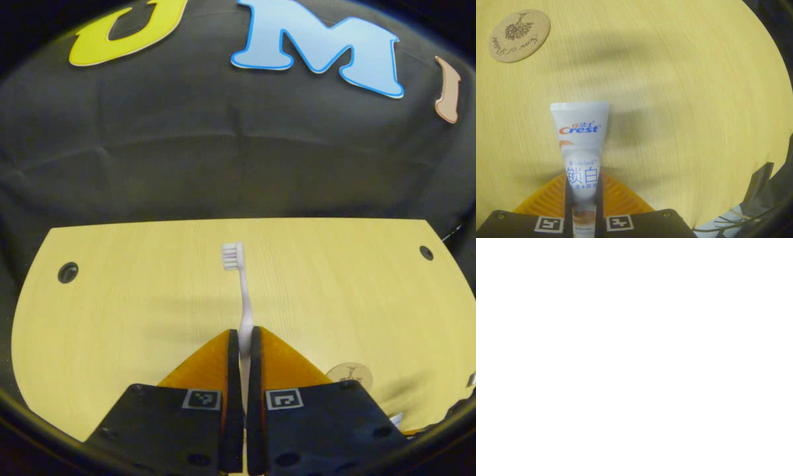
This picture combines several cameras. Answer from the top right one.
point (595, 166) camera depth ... 4.7 in
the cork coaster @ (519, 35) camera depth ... 5.3 in
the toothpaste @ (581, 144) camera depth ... 4.2 in
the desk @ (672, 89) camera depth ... 6.7 in
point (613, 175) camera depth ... 6.2 in
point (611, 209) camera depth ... 3.5 in
